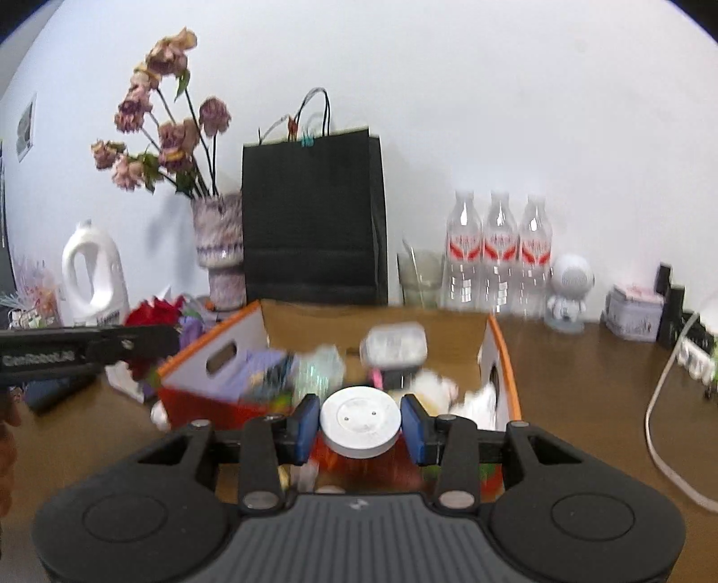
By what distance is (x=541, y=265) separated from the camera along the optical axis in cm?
49.4

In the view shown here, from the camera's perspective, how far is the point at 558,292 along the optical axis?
0.504 m

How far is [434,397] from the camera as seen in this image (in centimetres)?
28.1

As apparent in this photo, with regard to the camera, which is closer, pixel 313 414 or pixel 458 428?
pixel 458 428

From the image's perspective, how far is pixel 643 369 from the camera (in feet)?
1.194

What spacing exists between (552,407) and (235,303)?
59.7 centimetres

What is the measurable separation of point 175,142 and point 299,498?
0.599 metres

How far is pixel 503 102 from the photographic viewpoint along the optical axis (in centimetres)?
45.0

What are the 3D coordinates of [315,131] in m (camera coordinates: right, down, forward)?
(-0.089, -0.374, 0.572)

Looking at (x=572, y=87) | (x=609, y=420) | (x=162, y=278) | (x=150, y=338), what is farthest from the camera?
(x=162, y=278)

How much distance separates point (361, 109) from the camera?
53.2cm

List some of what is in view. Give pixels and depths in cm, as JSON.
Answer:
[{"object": "white jug", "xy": [94, 273], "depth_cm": 42.7}, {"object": "round white disc", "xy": [361, 419], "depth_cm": 12.4}, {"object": "rose", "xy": [155, 313], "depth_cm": 17.6}]

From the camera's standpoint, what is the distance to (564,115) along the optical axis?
1.381 feet

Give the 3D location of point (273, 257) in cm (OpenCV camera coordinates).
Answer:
(-15.5, -11.6, 57.0)

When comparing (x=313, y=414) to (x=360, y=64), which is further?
(x=360, y=64)

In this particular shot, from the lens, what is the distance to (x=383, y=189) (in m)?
0.583

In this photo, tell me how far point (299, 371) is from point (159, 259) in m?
0.752

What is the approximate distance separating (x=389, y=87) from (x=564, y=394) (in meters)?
0.574
